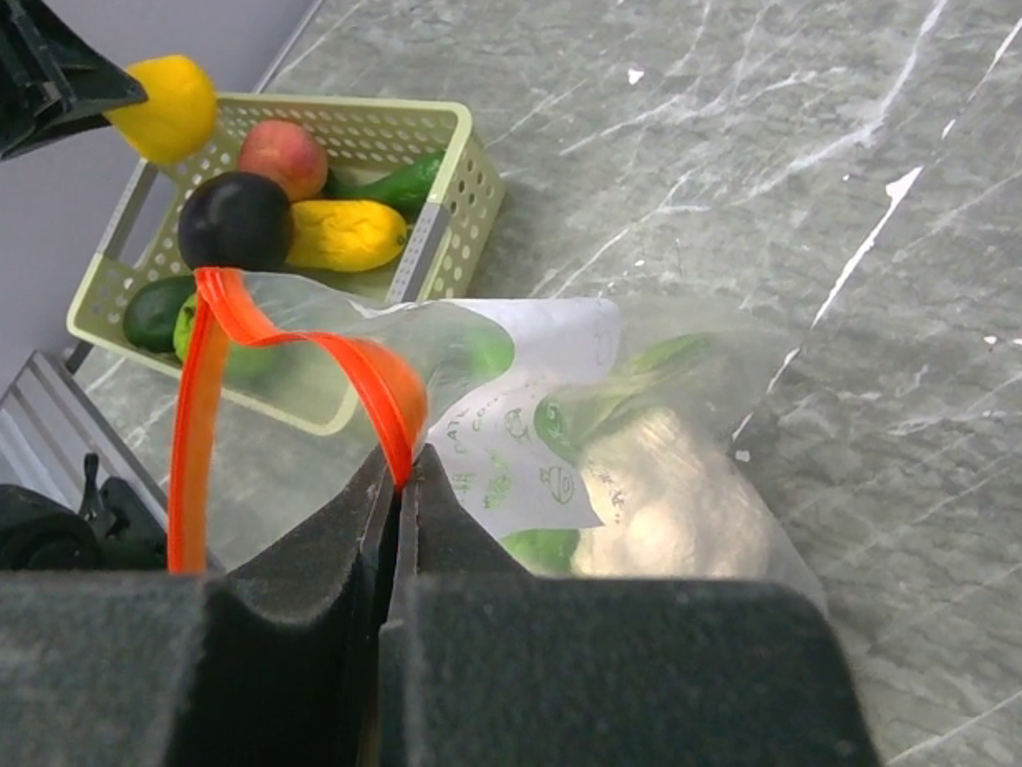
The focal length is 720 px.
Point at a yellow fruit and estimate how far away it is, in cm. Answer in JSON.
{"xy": [168, 123], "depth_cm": 47.2}
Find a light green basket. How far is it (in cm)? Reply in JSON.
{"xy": [377, 135], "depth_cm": 48.8}
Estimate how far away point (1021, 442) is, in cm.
31.5
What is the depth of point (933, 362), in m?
0.341
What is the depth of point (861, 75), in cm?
40.0
